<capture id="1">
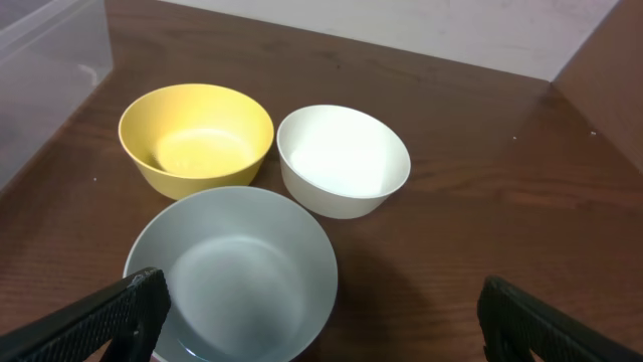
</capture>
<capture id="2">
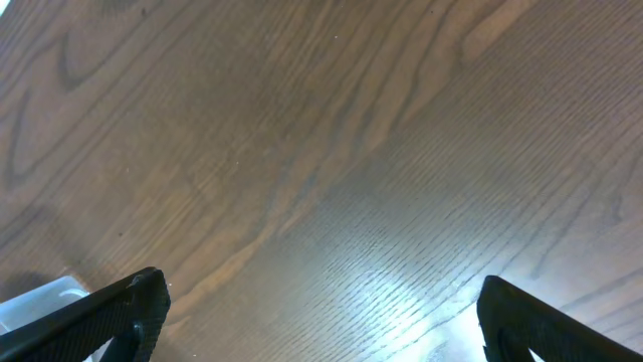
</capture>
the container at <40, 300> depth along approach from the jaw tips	0.189 m
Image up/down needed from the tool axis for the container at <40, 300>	down
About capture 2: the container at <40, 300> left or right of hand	left
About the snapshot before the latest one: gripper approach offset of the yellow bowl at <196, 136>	0.232 m
